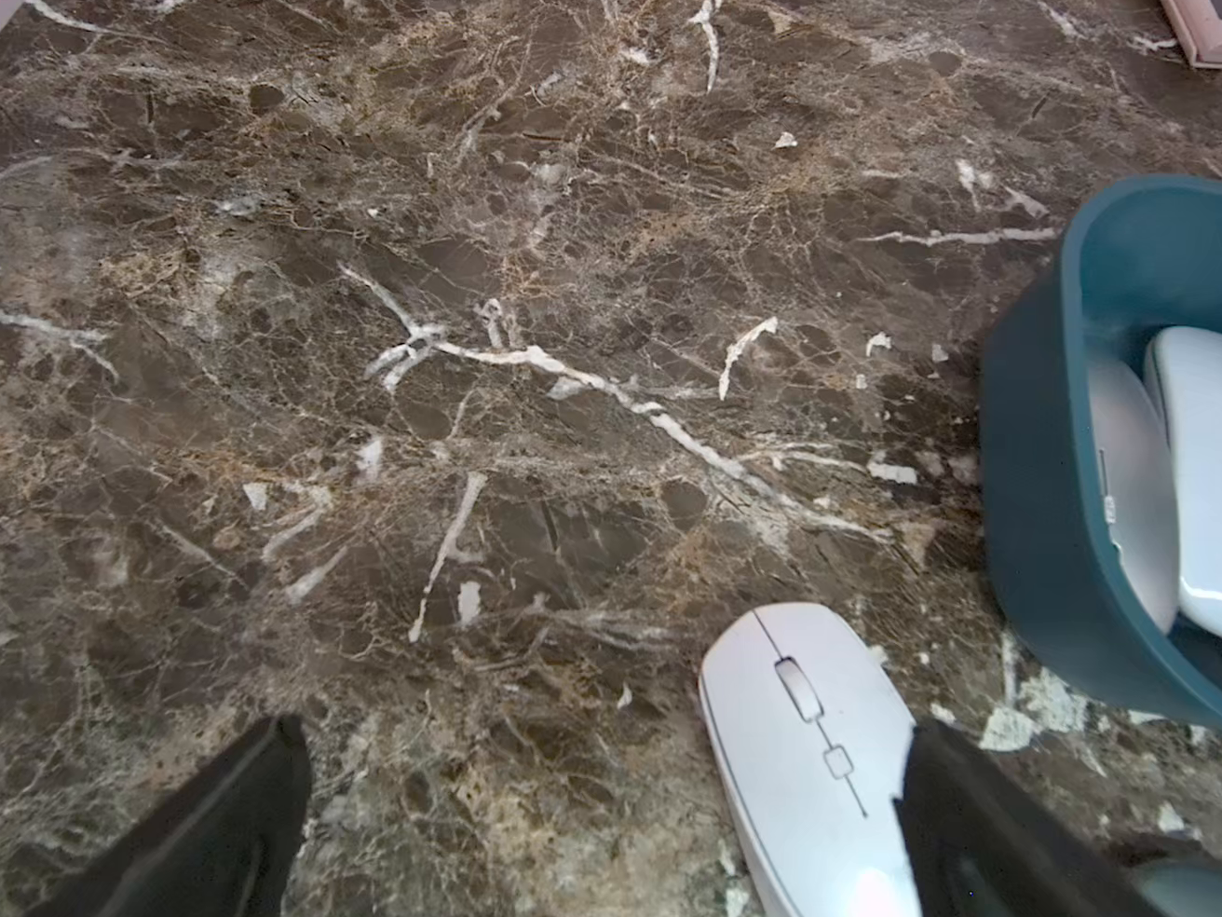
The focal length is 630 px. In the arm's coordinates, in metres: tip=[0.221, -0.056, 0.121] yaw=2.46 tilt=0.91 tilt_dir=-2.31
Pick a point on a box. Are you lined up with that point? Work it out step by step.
Box: at (1040, 459)
Where the gripper would land if lowered straight down: (572, 728)
Gap right in the picture ≈ 0.135 m
Gap up in the picture ≈ 0.067 m
Picture right, in the arm's axes = (cos(yaw), sin(yaw)) = (cos(2.46), sin(2.46)) = (-0.777, 0.630)
Picture up, in the arm's axes = (-sin(yaw), cos(yaw)) = (-0.630, -0.777)
Move = gap right · picture right + gap up · picture up = 0.135 · (-0.777, 0.630) + 0.067 · (-0.630, -0.777) = (-0.147, 0.033) m
New position = tip + move = (0.221, -0.056) + (-0.147, 0.033) = (0.074, -0.023) m
Distance to move = √((-0.147)² + 0.033²) = 0.151 m
Lined up (within 0.02 m)? 0.151 ≥ 0.02, so no
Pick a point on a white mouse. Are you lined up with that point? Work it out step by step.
White mouse: at (798, 739)
Where the gripper would land if lowered straight down: (572, 728)
Gap right in the picture ≈ 0.062 m
Gap up in the picture ≈ -0.002 m
Picture right, in the arm's axes = (cos(yaw), sin(yaw)) = (cos(2.46), sin(2.46)) = (-0.777, 0.630)
Picture up, in the arm's axes = (-sin(yaw), cos(yaw)) = (-0.630, -0.777)
Move = gap right · picture right + gap up · picture up = 0.062 · (-0.777, 0.630) + (-0.002) · (-0.630, -0.777) = (-0.047, 0.041) m
New position = tip + move = (0.221, -0.056) + (-0.047, 0.041) = (0.174, -0.015) m
Distance to move = √((-0.047)² + 0.041²) = 0.062 m
Lined up (within 0.02 m)? 0.062 ≥ 0.02, so no
